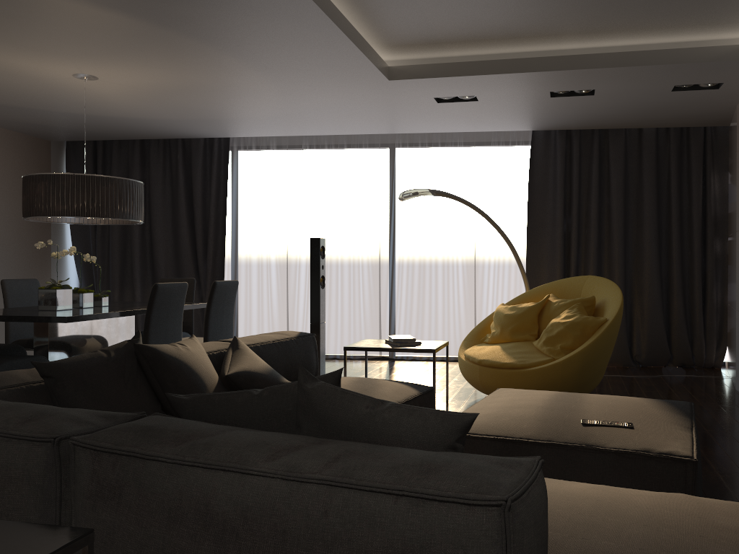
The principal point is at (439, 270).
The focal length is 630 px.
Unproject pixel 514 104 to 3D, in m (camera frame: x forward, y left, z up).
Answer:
(5.58, -0.67, 1.46)

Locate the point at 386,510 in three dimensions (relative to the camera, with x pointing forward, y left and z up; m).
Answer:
(1.15, 0.10, -0.43)

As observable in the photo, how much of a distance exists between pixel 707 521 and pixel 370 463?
973 mm

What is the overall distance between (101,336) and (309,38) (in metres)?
2.79

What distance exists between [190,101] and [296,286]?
258 cm

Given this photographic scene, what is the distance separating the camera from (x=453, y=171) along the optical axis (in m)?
7.20

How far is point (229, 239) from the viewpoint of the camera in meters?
7.44

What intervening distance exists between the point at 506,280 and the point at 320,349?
328 centimetres

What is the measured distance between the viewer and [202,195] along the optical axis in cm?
733

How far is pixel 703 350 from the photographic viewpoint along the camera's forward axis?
262 inches

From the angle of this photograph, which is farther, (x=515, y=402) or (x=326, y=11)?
(x=326, y=11)

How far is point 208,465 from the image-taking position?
4.31ft

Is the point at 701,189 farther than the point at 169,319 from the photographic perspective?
Yes

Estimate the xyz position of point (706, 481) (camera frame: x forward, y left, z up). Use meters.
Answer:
(3.18, -1.34, -1.06)

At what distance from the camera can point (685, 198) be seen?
6.65 metres

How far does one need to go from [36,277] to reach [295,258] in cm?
282

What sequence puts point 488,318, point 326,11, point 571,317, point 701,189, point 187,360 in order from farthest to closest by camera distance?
1. point 701,189
2. point 488,318
3. point 571,317
4. point 326,11
5. point 187,360

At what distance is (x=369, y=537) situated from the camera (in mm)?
1148

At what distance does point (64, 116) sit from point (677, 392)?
6.18 metres

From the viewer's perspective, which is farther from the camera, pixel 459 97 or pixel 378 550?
pixel 459 97

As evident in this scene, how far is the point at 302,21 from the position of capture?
369 cm

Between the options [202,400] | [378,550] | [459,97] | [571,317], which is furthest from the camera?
[459,97]

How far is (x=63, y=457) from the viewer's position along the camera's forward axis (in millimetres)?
1478
